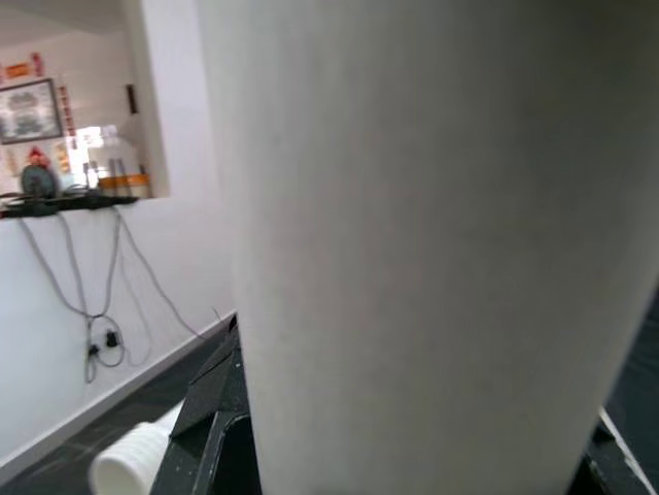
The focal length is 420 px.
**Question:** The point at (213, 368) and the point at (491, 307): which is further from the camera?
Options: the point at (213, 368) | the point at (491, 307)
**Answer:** the point at (213, 368)

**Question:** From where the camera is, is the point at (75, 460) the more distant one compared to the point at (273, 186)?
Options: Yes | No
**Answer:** Yes

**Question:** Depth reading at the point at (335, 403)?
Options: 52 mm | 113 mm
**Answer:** 52 mm

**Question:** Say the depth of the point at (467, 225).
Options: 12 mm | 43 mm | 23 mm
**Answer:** 43 mm

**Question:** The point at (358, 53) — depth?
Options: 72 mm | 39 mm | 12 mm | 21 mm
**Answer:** 39 mm

